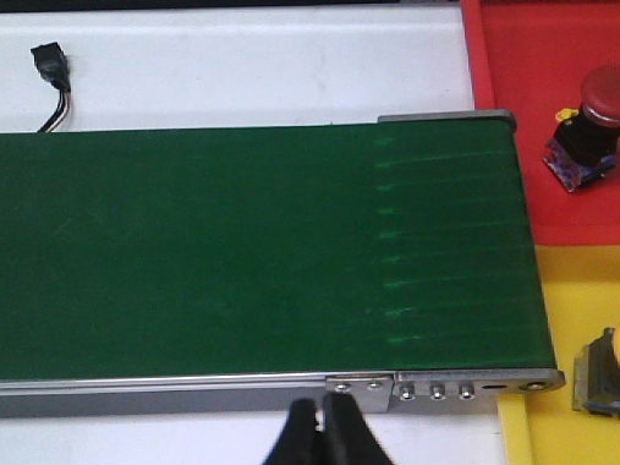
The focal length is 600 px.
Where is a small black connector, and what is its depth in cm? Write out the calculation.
Pixel: (49, 58)
Edge pixels: (46, 44), (56, 88)
Apparent span = √((56 − 46)² + (88 − 44)²) = 45 px
Physical span ≈ 3.6 cm
Distance from the camera = focal length × physical span ÷ apparent span = 600 × 3.6 ÷ 45 = 48.0 cm
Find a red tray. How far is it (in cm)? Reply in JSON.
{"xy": [533, 49], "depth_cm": 45.9}
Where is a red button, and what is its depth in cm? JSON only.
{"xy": [614, 91], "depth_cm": 34.1}
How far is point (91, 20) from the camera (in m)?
0.490
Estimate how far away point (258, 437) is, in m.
0.344
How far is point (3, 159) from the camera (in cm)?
34.5
